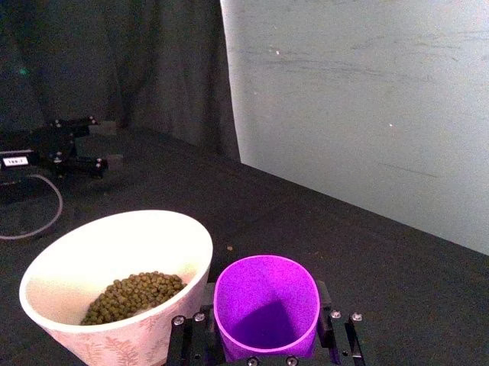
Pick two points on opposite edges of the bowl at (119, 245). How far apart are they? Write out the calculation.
Physical size: about 12.9 cm
Edges: (72, 351), (164, 211)
Apparent size = sqrt((164 - 72)^2 + (351 - 211)^2) = 168 px
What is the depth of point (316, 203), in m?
0.43
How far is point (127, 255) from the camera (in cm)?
28.2
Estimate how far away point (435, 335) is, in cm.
24.3
